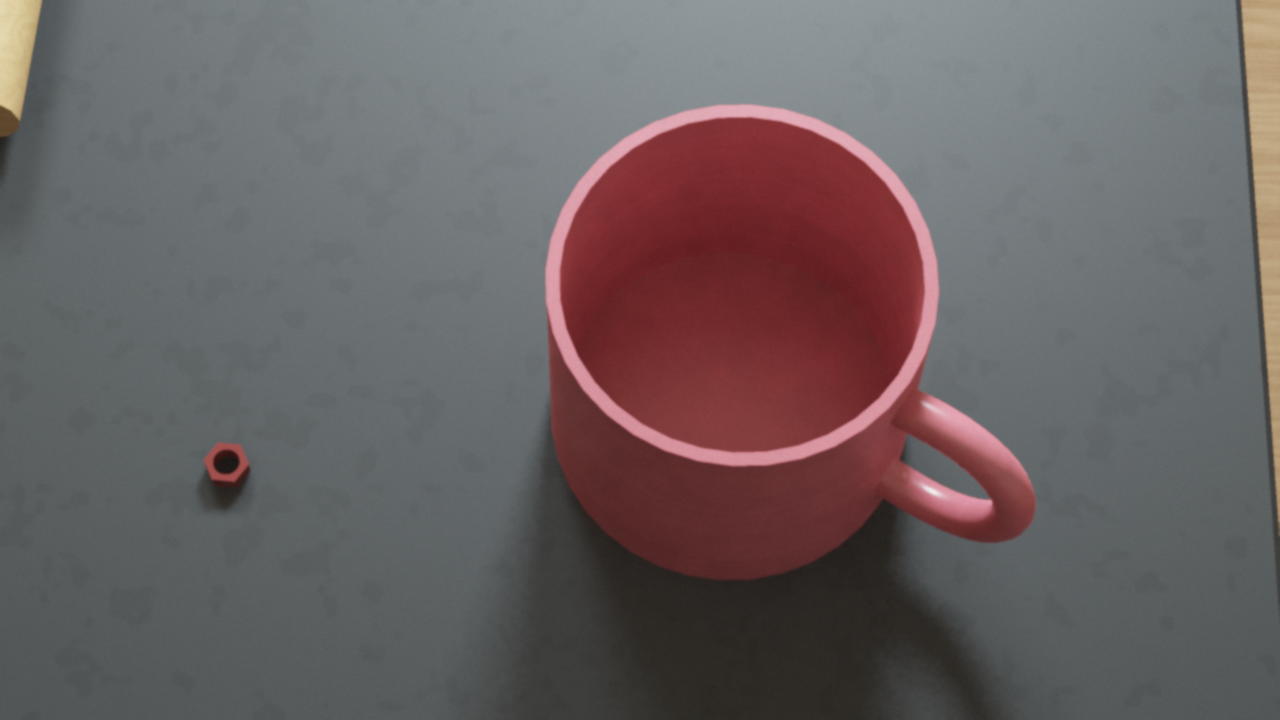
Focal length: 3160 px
Can you tell how far the mug @ (753, 347) is from the camera?
Answer:
It's 0.785 m away.
If I drew a straight line from point (636, 579) to the mug @ (753, 347), how long would it be?
Answer:
~0.066 m
From the camera, how far is the nut @ (222, 453)?
Answer:
Somewhere near 0.775 m.
At what distance from the camera does point (122, 554) appear?
Answer:
I'd estimate 0.768 m.
What's the range from the camera to point (636, 579)?
Answer:
Estimated at 0.767 m.
Can you tell if point (45, 542) is more than 1.2 m away from the camera? (yes/no)
Answer:
no
